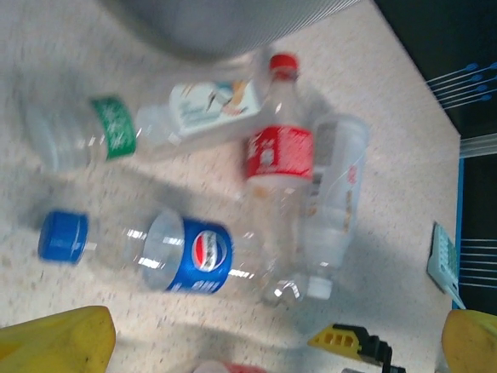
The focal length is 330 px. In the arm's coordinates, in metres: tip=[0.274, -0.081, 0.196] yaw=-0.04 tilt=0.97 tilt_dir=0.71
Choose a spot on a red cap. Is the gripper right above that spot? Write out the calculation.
Red cap: pixel (284, 60)
Where the gripper would land: (76, 278)
Error right in the image ≈ 0.157 m
Error up in the image ≈ 0.202 m
Image right, in the arm's axes = (cos(yaw), sin(yaw)) = (cos(-0.04), sin(-0.04)) = (0.999, -0.040)
Image up, in the arm's axes = (-sin(yaw), cos(yaw)) = (0.040, 0.999)
Move = error right * image right + error up * image up = 0.157 * (0.999, -0.040) + 0.202 * (0.040, 0.999) = (0.165, 0.196) m
Goal = tip + move = (0.274, -0.081) + (0.165, 0.196) = (0.439, 0.115) m
Distance to move = sqrt(0.165^2 + 0.196^2) = 0.256 m
Lined up (within 0.02 m)? 0.256 >= 0.02, so no
